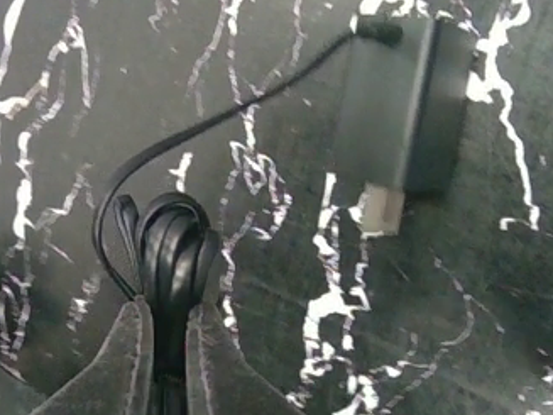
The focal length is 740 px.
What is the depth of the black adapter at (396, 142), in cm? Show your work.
True size: about 7.0 cm
Opposite edges: (382, 234), (417, 18)
Size in the image = sqrt((417 - 382)^2 + (234 - 18)^2) = 219 px
Depth = focal length * true size / size in the image = 740 * 7.0 / 219 = 23.7 cm
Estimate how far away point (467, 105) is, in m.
0.224
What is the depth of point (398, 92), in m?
0.236
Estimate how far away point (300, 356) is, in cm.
26.6
